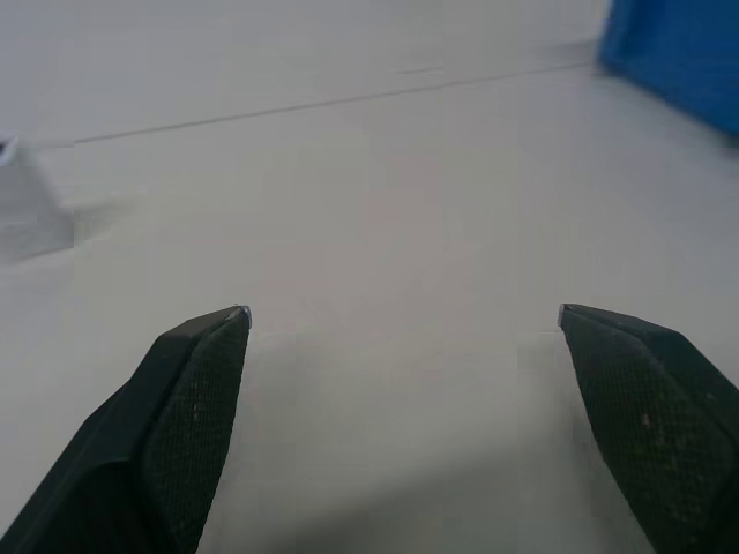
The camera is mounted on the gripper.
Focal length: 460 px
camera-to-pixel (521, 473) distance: 0.095 metres
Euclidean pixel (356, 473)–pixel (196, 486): 0.038 metres
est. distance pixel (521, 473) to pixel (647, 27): 0.231 metres
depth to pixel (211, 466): 0.077 metres
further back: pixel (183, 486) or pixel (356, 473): pixel (356, 473)
